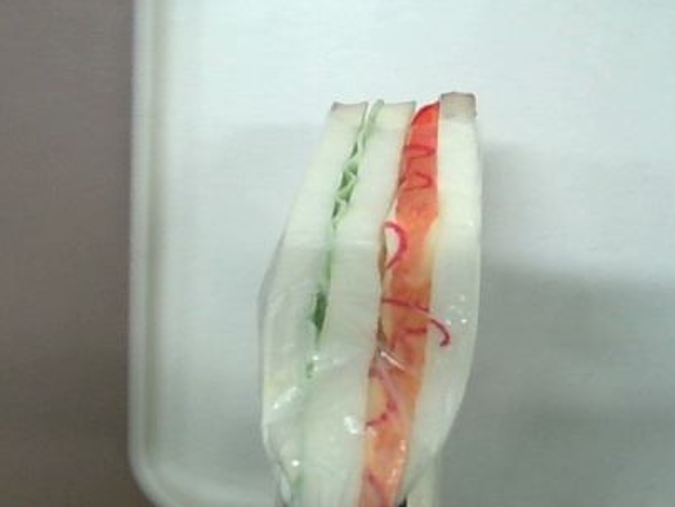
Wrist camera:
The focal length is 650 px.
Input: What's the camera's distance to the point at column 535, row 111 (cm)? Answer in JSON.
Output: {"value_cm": 25.5}
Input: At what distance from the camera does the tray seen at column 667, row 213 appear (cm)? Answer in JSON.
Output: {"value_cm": 25.3}
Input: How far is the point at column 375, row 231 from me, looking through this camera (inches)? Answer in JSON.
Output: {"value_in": 6.0}
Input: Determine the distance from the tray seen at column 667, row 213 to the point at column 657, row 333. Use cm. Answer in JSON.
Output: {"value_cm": 5.1}
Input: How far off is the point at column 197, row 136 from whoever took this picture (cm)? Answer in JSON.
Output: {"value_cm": 27.7}
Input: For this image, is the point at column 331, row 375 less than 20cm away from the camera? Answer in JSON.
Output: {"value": true}
